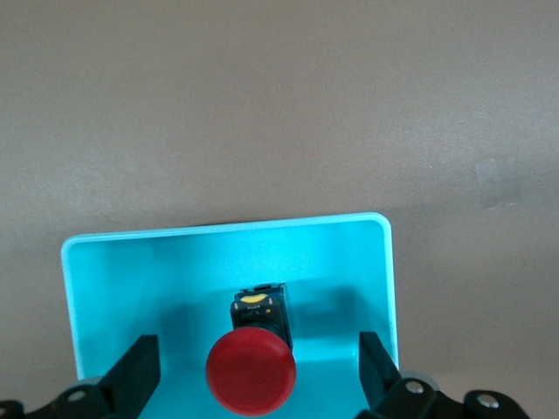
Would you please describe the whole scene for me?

The view looks down at a plain grey-brown surface with a bright blue rectangular container on it. Inside the container is a black object with a round red top and a small yellow mark. Two black gripper fingers reach in from the lower left and lower right.

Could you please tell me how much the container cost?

I'm sorry, but the price of the container can't be told from this photo.

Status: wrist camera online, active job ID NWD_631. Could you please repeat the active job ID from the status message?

The active job ID is NWD_631.

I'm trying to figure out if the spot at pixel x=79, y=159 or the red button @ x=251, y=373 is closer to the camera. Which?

The red button @ x=251, y=373.

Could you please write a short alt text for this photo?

A red push button with a black body sits in a bright blue bin between two black gripper fingers.

